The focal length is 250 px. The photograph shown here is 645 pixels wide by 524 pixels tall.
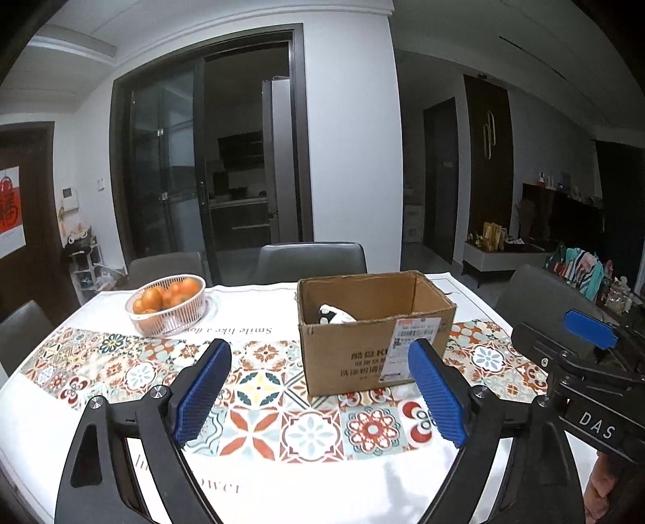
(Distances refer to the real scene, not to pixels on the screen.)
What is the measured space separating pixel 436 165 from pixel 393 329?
332.1 cm

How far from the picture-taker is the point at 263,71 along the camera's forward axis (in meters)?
2.268

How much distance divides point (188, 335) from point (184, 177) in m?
1.409

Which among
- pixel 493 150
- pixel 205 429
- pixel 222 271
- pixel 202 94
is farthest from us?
pixel 222 271

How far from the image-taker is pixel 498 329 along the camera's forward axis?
1.562ft

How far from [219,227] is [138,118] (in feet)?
7.184

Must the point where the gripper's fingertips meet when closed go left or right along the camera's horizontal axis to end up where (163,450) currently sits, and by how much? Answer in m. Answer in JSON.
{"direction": "left", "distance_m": 0.046}

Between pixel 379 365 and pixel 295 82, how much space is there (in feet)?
5.158

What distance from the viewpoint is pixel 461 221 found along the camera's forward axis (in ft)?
8.035

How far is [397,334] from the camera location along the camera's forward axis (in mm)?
328

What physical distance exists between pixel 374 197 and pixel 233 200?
2.661 m

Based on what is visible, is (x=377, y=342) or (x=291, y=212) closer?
(x=377, y=342)

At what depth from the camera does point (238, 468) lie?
0.245 metres

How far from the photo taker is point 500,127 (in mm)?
1824

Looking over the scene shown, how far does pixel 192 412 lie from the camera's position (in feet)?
0.235

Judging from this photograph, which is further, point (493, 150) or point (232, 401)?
point (493, 150)

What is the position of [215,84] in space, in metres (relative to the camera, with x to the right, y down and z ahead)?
(-1.427, -2.605, 2.427)

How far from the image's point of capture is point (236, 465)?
0.815ft

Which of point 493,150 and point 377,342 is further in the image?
point 493,150

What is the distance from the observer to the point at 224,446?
27.7cm

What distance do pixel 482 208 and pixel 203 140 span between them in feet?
8.845

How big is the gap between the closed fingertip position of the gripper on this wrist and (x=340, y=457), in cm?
25.1

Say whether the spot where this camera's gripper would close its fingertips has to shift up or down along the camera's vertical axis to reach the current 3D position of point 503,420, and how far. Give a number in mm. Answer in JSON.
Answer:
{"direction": "down", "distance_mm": 17}

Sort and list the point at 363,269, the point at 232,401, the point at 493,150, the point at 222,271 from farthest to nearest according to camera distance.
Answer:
1. the point at 222,271
2. the point at 493,150
3. the point at 363,269
4. the point at 232,401

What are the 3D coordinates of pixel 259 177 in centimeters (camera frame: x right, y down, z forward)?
(-87.6, -142.2, 336.6)

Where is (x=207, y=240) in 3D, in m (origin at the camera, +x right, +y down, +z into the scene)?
(-0.803, -0.245, 1.636)

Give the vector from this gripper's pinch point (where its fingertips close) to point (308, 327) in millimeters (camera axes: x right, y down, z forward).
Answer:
(-14, 32, 181)
